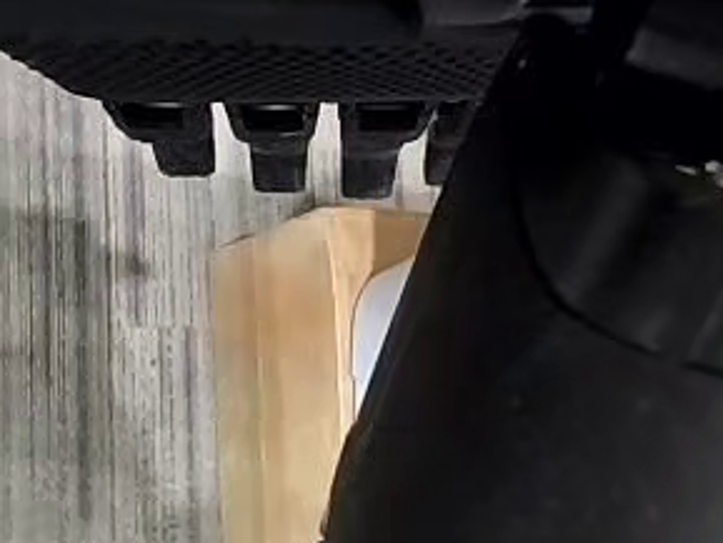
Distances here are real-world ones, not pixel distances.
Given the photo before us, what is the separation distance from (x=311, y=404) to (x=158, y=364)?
0.140 meters

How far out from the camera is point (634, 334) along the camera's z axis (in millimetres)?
56

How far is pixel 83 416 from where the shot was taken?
1.769 ft

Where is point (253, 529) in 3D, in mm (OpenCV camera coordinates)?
(-78, 185, 546)

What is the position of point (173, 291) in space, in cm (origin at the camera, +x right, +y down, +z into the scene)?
(-14.7, 1.6, 58.5)

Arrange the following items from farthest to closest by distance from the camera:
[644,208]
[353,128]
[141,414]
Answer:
[141,414]
[353,128]
[644,208]

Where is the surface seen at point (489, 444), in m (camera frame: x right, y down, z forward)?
(0.010, 0.014, 0.062)

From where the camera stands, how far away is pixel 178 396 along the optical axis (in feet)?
1.892

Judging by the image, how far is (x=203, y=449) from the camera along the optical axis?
23.00 inches

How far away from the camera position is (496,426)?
0.202 feet

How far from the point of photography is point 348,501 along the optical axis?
0.074 meters

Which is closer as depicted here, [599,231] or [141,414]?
[599,231]

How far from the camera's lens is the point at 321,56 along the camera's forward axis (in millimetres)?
78

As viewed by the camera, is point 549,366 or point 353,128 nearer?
point 549,366

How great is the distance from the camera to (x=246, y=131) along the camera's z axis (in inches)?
5.47

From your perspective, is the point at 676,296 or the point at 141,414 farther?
the point at 141,414

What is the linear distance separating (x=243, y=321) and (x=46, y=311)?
0.465ft

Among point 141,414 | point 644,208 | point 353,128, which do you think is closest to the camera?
point 644,208

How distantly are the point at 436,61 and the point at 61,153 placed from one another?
0.530 meters

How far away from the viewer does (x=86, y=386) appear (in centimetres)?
54.2

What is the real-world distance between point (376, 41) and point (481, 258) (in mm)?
23

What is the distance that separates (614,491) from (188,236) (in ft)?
1.832

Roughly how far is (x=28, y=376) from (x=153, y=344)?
0.297 ft
